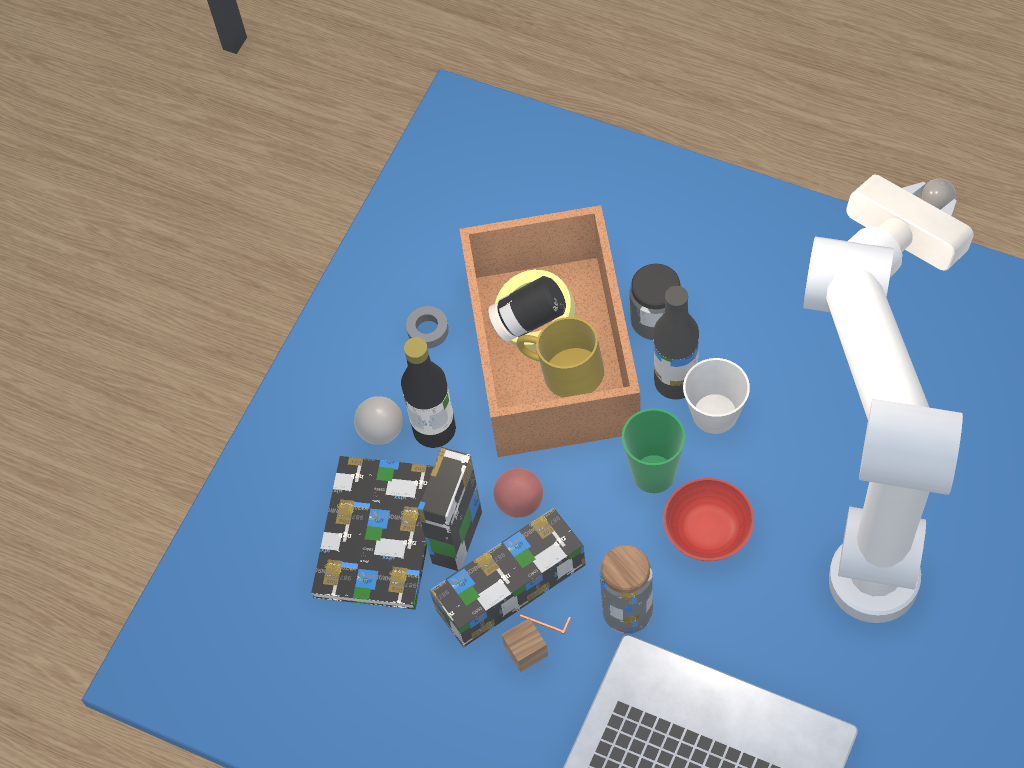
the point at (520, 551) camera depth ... 2.55 m
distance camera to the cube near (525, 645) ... 2.51 m
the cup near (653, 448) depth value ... 2.65 m
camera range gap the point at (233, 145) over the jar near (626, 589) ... 1.34 m
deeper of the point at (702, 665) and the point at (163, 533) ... The point at (163, 533)
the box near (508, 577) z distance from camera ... 2.53 m
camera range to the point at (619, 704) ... 2.50 m
